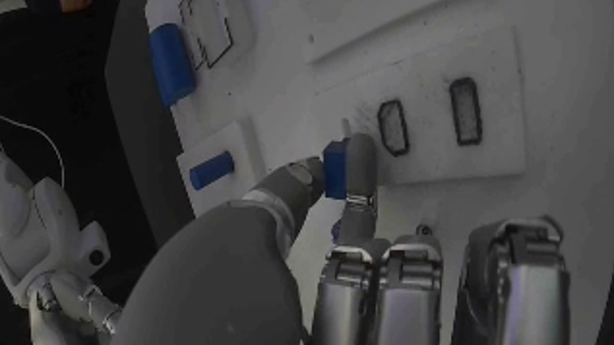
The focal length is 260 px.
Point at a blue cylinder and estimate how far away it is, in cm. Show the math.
Position in the image: (173, 70)
Edges: (160, 28), (181, 97)
Size in pixels = √((181 − 160)² + (97 − 28)²) = 72 px
Physical size ≈ 6.2 cm
Distance from the camera = focal length × physical size ÷ size in pixels = 260 × 6.2 ÷ 72 = 22.4 cm
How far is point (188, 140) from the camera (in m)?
0.295
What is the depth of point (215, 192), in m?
0.264
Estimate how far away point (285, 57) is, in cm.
16.6
